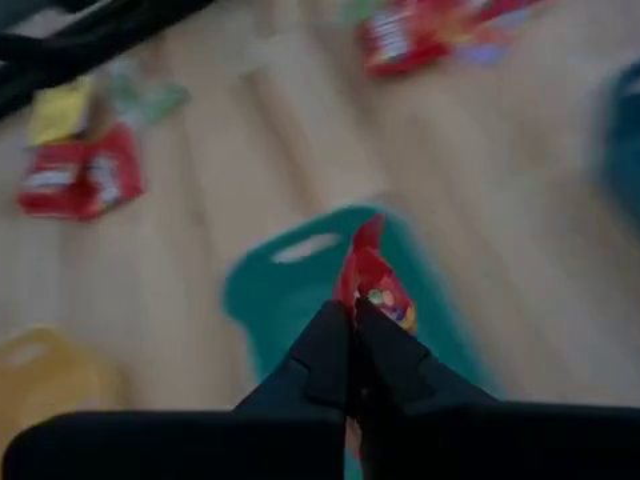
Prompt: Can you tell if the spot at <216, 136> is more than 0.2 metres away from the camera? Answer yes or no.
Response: Yes

